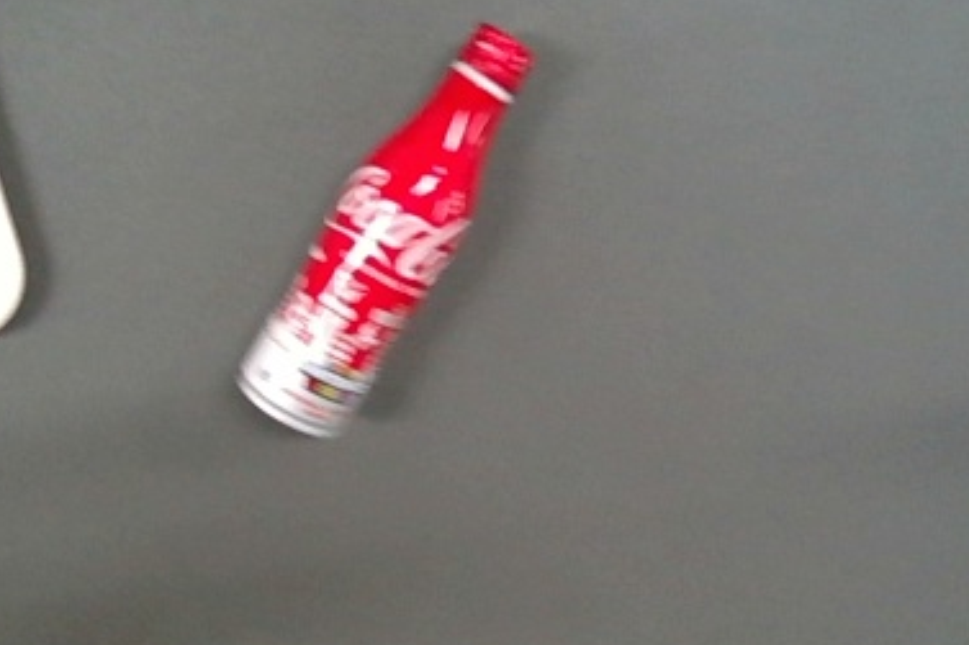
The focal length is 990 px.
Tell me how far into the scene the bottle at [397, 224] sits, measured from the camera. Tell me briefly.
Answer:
The range from the camera to the bottle at [397, 224] is 15.9 inches.
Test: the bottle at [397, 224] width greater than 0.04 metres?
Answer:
Yes.
